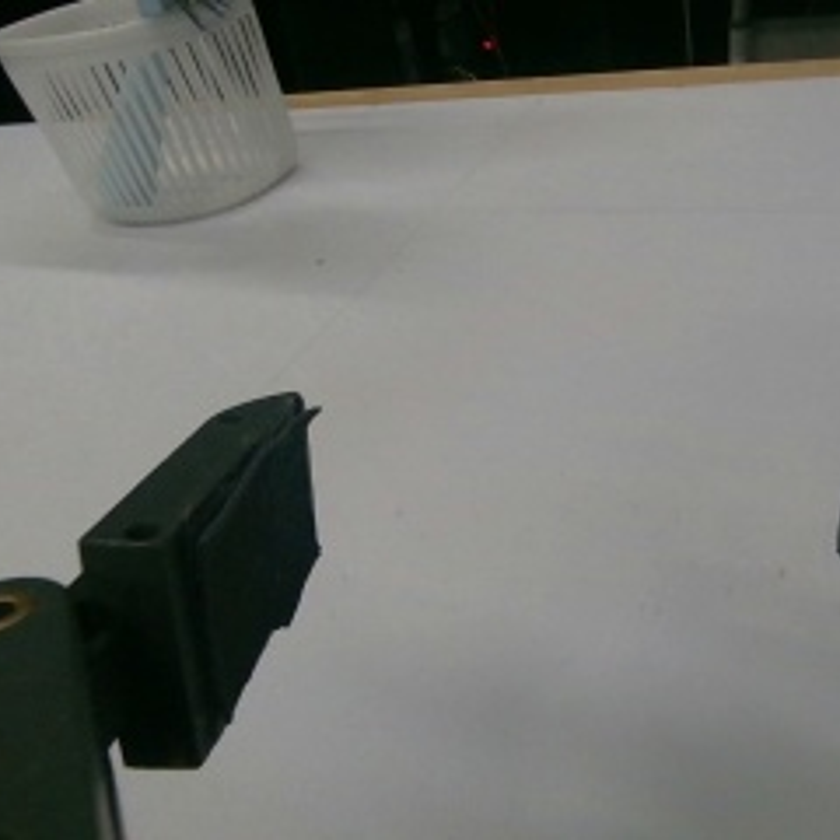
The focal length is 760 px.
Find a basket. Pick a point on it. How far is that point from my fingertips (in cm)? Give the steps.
Where the fingertips would meet: pixel (577, 464), depth ≈ 11.2 cm
Basket: pixel (152, 117), depth ≈ 35.7 cm
Forward = object depth − fingertip depth = 35.7 − 11.2 = 24.5 cm
Right of the fingertips ≈ -18.1 cm
Down from the fingertips ≈ -14.9 cm
Total distance = √(forward² + right² + down²) = √(24.5² + (-18.1)² + (-14.9)²) = 33.9 cm
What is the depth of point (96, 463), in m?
0.246
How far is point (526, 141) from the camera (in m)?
0.396
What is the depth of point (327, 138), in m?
0.459
